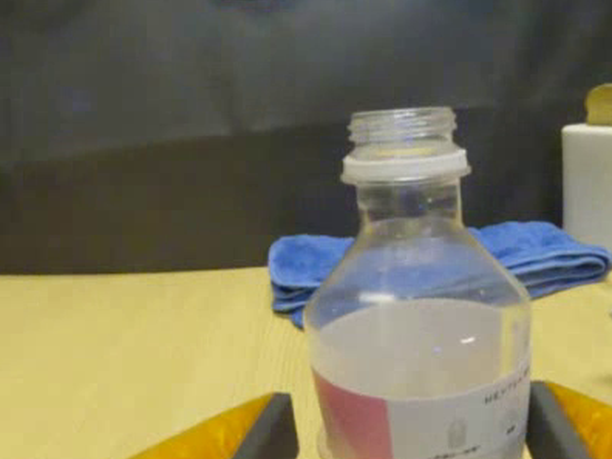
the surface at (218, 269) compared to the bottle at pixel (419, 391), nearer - the bottle at pixel (419, 391)
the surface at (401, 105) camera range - 53.6 centimeters
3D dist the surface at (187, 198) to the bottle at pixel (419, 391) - 51.1 centimeters
